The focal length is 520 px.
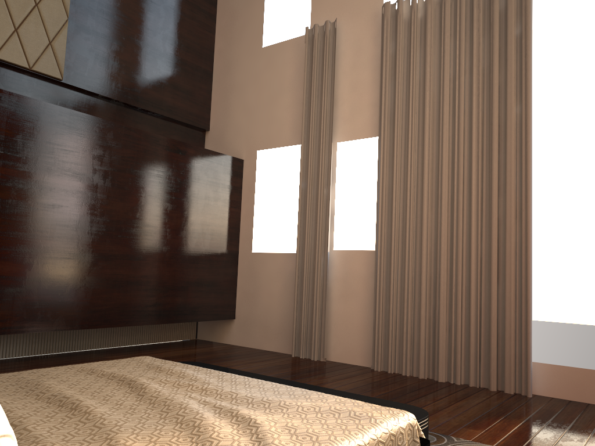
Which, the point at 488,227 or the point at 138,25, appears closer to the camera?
the point at 488,227

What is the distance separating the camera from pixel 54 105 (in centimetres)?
408

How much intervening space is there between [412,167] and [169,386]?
10.3ft

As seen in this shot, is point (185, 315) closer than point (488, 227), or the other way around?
point (488, 227)

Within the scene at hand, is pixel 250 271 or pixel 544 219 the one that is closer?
pixel 544 219

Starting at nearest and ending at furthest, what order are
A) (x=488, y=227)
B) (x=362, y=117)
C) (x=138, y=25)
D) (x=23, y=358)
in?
1. (x=488, y=227)
2. (x=23, y=358)
3. (x=362, y=117)
4. (x=138, y=25)

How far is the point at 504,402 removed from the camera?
350cm

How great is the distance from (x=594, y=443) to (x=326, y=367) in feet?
7.33

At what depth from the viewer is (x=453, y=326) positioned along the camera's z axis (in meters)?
4.11

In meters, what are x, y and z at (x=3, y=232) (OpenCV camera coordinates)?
(-2.14, 0.07, 3.75)

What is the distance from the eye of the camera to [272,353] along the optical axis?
16.9 ft

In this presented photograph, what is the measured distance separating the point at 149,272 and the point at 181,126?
1979 millimetres

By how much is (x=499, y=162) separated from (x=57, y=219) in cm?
353

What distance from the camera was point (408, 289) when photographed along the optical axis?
4356mm

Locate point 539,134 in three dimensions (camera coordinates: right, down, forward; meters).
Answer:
(2.14, -0.78, 4.55)

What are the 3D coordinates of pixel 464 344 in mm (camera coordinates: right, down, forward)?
(1326, 966, 4089)

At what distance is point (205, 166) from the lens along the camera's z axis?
5.36 metres

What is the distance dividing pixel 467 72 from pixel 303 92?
5.46ft

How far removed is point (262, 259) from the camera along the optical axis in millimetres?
5509

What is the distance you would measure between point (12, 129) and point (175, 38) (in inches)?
101

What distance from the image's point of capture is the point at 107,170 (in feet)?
14.6

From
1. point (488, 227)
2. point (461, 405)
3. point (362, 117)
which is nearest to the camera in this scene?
point (461, 405)

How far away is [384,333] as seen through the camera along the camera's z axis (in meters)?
4.52
